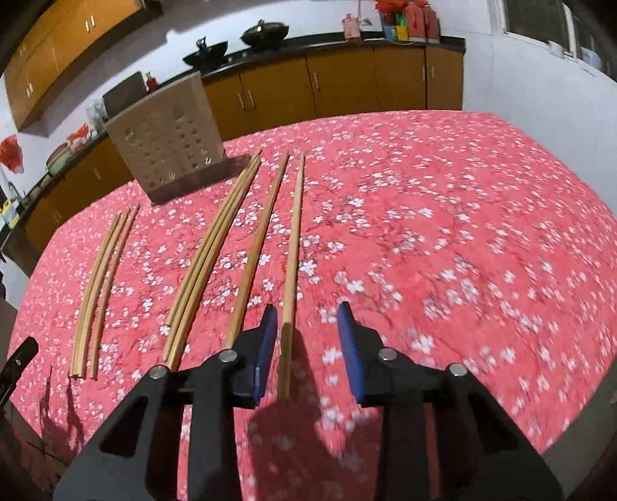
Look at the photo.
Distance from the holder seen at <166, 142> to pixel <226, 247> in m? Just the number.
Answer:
0.167
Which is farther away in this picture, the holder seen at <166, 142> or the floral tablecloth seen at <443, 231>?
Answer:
holder
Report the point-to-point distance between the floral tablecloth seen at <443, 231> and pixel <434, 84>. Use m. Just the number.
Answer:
1.673
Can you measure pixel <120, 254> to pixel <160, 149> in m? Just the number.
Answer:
0.140
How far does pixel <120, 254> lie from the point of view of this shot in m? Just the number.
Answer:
0.229
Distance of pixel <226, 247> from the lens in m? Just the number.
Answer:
0.199
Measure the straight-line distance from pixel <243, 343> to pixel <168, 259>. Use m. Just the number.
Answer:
0.163
